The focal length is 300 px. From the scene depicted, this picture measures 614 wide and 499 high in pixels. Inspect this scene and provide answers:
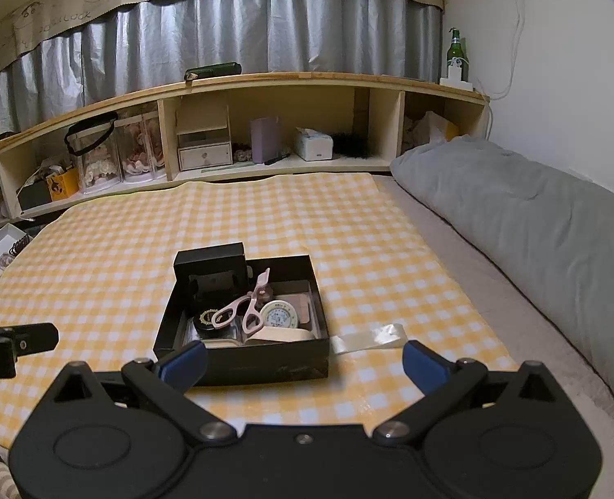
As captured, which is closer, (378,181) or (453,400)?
(453,400)

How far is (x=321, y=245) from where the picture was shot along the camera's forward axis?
22.97 inches

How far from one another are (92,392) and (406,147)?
3.502ft

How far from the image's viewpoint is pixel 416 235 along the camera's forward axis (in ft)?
2.036

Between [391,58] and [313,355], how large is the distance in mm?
1138

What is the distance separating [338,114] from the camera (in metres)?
1.042

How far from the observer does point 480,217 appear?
0.554 m

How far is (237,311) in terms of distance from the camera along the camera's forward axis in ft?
1.290

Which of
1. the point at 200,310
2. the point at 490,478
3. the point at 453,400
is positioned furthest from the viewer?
the point at 200,310

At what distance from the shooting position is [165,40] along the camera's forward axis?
81.9 centimetres

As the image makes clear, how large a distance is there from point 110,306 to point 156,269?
118 millimetres

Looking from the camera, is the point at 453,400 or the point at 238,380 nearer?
the point at 453,400

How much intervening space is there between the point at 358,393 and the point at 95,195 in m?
0.931

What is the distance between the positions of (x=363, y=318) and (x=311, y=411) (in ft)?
0.553

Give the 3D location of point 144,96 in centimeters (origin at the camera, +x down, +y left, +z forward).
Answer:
(-42.2, 43.7, 66.2)

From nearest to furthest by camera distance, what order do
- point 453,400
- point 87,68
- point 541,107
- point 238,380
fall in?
point 453,400, point 238,380, point 541,107, point 87,68

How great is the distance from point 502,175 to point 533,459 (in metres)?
0.723

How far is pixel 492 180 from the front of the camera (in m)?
0.584

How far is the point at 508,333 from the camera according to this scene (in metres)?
0.378

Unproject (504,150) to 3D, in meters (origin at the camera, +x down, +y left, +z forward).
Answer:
(-0.295, -0.565, 0.708)

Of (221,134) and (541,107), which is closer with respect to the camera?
(541,107)

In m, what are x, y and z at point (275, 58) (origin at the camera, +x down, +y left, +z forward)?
(-0.696, 0.113, 0.945)

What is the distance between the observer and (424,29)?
0.937 metres
